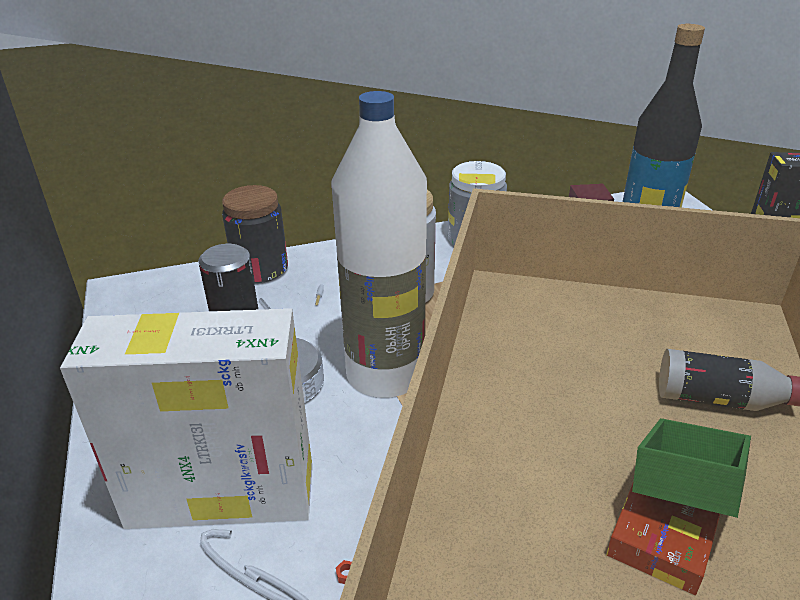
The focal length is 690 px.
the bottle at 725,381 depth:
0.689 meters
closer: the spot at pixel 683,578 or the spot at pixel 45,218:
the spot at pixel 683,578
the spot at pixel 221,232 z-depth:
2.473 meters
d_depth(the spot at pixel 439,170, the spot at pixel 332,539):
2.266 meters
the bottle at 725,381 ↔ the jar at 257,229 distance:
0.560 meters
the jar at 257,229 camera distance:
0.869 meters
